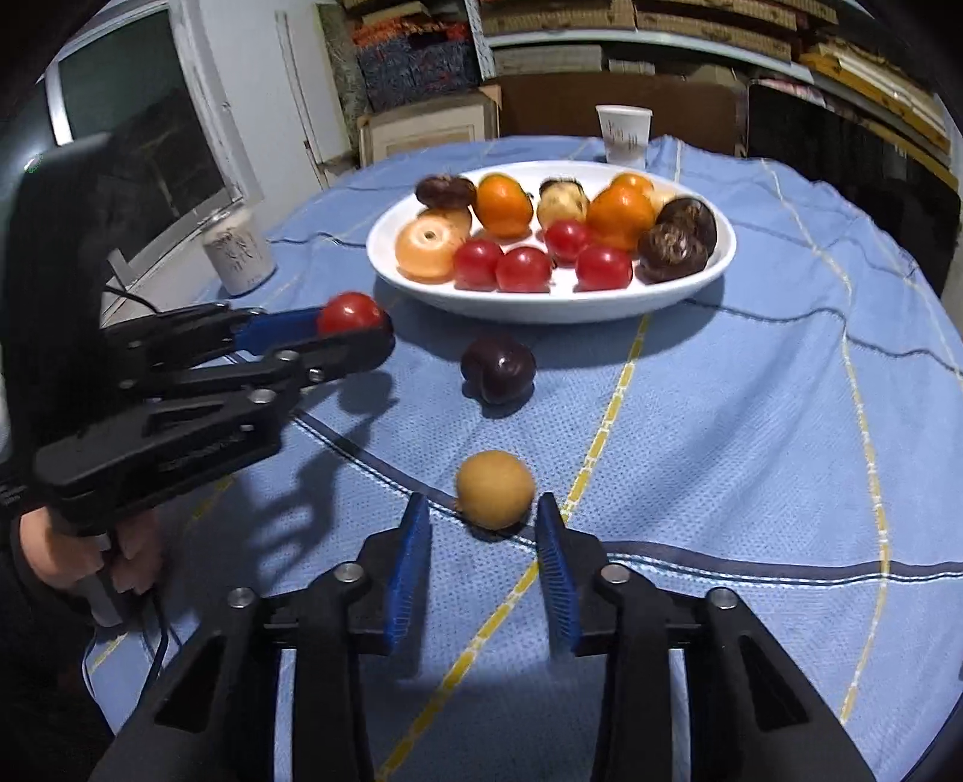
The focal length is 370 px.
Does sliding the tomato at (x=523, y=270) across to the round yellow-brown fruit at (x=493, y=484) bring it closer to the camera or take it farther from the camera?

closer

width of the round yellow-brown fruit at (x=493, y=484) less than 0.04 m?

Yes

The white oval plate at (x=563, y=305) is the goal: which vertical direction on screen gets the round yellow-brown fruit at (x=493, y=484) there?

up

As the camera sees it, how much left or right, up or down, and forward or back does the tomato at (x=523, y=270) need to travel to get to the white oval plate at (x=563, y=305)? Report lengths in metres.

0.013 to the right; 0.028 down; 0.032 back

